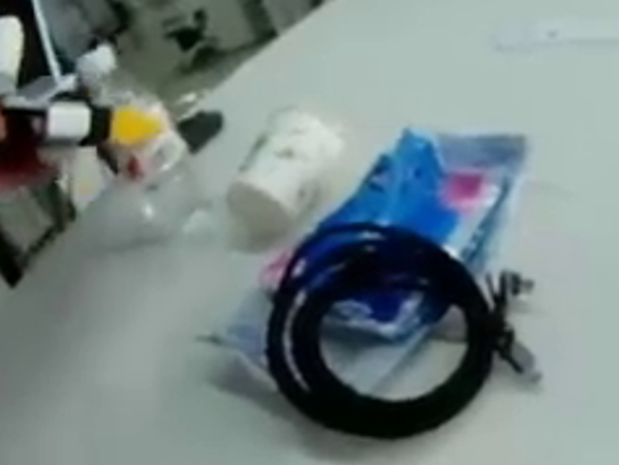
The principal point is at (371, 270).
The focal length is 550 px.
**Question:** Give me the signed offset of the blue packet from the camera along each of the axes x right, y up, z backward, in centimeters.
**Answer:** (2.5, 4.4, -32.3)

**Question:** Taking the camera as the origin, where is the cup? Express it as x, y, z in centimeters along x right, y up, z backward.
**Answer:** (-8.0, 7.9, -37.6)

